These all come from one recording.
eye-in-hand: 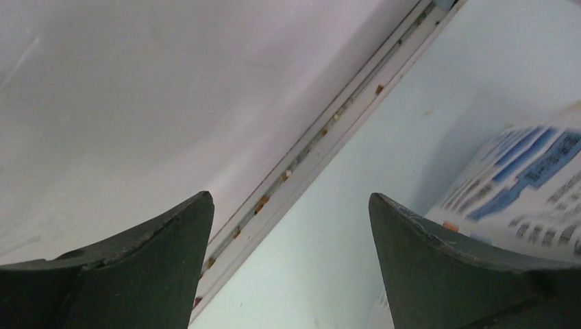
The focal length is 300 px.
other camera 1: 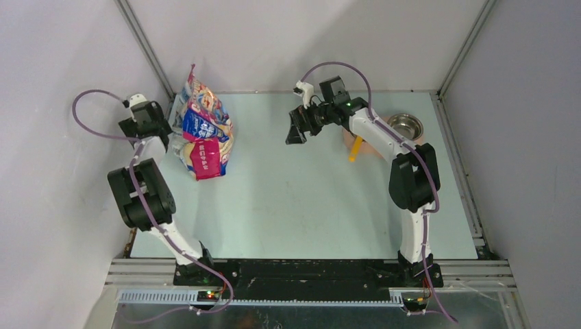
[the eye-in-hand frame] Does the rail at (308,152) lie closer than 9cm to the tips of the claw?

No.

